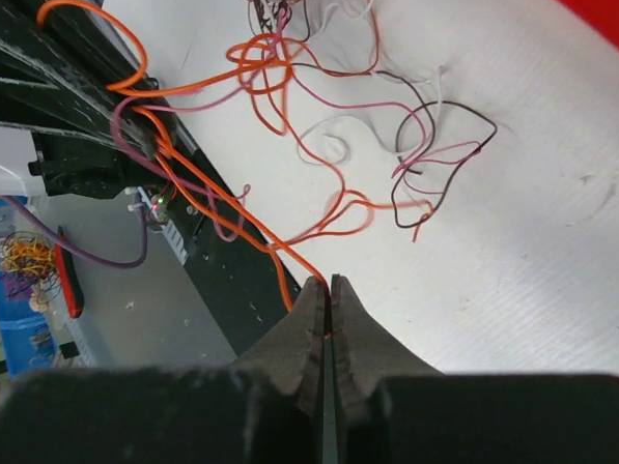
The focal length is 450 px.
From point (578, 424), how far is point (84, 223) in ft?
2.595

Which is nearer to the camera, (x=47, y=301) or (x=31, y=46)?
(x=31, y=46)

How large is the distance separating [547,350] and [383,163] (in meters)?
0.177

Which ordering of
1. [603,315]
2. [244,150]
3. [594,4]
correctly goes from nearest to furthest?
[594,4], [603,315], [244,150]

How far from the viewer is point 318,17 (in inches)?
14.79

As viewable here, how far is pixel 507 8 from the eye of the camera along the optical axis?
275 millimetres

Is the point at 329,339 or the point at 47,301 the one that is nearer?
the point at 329,339

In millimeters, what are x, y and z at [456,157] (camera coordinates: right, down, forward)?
(103, -52, 308)

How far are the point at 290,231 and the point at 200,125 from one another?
0.564 ft

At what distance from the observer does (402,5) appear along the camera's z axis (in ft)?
1.060

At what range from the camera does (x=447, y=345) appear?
32.9 cm

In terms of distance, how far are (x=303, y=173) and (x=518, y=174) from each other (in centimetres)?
18.8

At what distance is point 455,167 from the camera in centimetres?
31.0

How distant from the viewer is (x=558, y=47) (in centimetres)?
25.9

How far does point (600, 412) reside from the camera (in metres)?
0.030

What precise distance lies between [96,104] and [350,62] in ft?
0.818

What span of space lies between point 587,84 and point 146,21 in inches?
19.54

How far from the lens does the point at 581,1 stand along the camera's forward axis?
0.720 ft

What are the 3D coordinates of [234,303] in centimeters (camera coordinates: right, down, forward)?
(-8.1, 7.9, 49.4)

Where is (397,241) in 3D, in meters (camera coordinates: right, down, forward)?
(0.069, 0.008, 0.348)

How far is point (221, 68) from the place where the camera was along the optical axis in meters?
0.465

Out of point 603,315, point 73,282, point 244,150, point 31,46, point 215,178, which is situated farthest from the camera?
point 73,282

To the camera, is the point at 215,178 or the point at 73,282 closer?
the point at 215,178
